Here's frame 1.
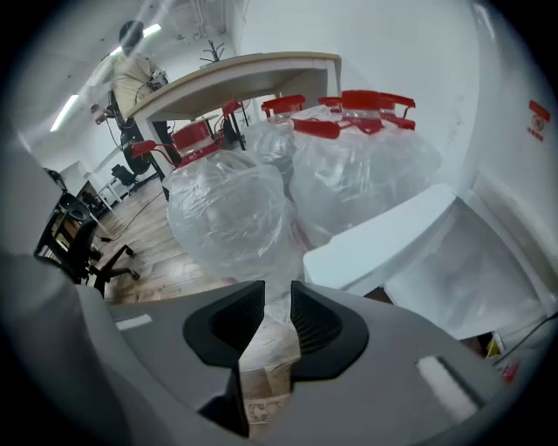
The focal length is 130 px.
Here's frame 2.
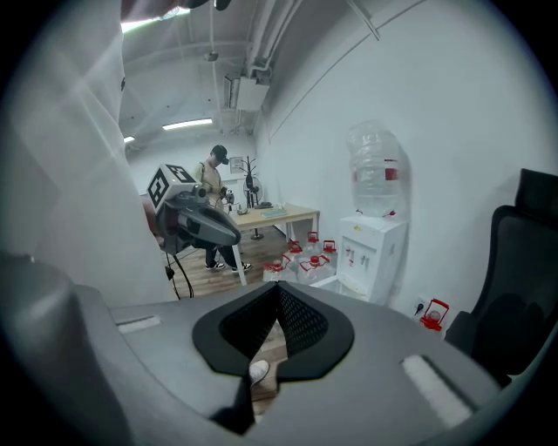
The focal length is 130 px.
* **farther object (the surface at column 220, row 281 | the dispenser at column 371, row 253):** surface at column 220, row 281
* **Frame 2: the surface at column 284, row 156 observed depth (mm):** 2058
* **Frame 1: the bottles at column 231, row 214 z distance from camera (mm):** 175
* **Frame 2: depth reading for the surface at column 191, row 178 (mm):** 225
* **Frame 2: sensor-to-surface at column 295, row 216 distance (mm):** 1379
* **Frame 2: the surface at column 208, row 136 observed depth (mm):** 3560
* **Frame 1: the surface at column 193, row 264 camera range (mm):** 567
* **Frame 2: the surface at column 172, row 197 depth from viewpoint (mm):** 184
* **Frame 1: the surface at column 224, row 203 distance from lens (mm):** 171
